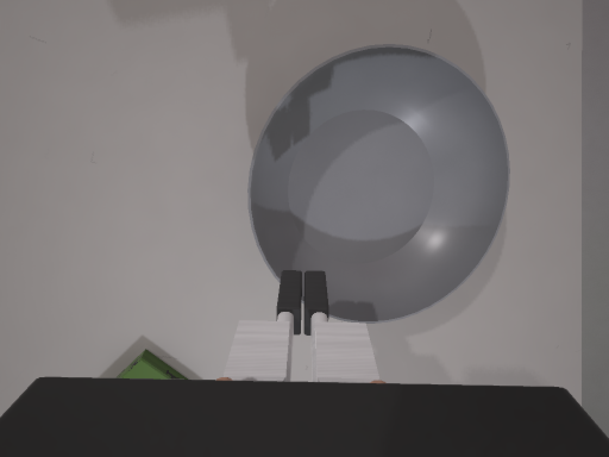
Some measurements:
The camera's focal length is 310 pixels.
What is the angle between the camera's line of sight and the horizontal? approximately 74°
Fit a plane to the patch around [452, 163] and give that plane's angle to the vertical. approximately 46°
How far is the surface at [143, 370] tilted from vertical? approximately 89°
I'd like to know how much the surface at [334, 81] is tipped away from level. approximately 55°
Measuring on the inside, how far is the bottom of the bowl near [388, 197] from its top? approximately 32 mm
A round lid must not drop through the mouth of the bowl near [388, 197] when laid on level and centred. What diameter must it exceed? approximately 130 mm
